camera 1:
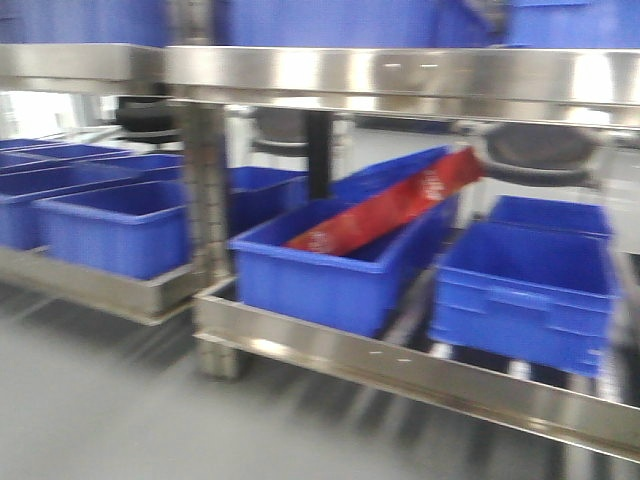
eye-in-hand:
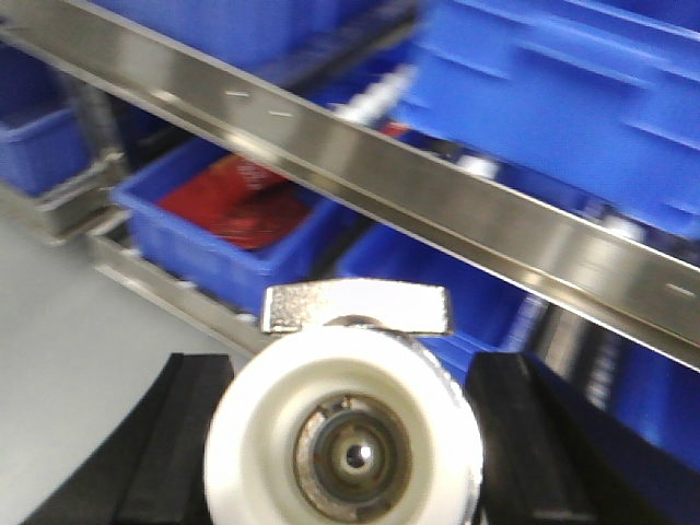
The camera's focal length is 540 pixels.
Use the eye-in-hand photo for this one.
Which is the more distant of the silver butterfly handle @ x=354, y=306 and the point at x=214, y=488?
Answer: The silver butterfly handle @ x=354, y=306
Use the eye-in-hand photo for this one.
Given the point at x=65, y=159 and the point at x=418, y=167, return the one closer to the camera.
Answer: The point at x=418, y=167
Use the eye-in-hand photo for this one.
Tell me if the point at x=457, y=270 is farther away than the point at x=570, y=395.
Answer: Yes
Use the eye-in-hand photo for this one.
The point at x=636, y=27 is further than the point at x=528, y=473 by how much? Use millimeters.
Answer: 331 mm
